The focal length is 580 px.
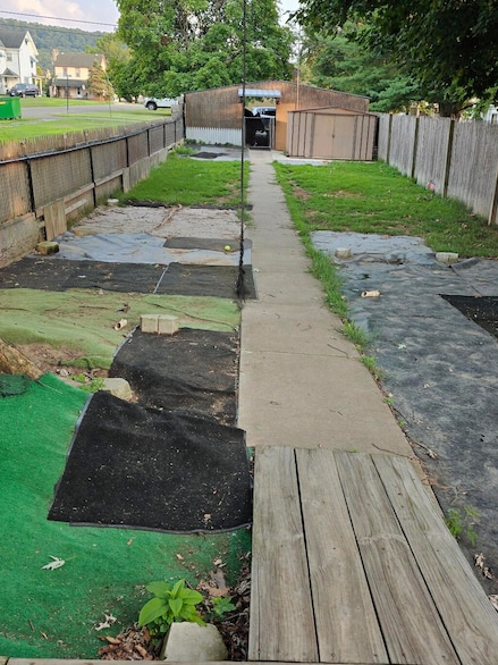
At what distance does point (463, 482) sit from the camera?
3.49m

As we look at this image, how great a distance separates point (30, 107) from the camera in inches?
1711

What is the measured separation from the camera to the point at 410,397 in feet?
14.9

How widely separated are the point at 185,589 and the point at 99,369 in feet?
8.09

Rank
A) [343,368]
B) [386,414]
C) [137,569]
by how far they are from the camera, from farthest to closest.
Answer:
[343,368]
[386,414]
[137,569]

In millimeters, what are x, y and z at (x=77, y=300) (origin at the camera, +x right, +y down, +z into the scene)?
(-1834, -359, 6390)

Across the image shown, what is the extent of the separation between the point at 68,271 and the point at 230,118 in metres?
24.5

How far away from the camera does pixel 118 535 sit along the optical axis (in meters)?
2.81

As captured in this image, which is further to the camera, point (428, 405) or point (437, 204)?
point (437, 204)

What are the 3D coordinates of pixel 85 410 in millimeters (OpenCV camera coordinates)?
(-997, 470, 3695)

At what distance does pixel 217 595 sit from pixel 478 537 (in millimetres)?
1396

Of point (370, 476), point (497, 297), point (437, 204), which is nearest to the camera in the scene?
point (370, 476)

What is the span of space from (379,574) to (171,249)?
7.31 metres

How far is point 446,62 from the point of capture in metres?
8.16

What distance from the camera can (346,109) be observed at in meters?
26.2

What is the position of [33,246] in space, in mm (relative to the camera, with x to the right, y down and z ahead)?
(-3104, -1253, 8576)

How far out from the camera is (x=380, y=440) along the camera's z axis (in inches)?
152

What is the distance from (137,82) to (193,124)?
1377 centimetres

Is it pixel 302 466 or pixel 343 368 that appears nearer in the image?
pixel 302 466

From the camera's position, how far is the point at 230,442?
145 inches

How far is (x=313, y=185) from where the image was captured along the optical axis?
16.9m

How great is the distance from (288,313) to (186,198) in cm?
814

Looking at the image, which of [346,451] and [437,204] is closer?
[346,451]
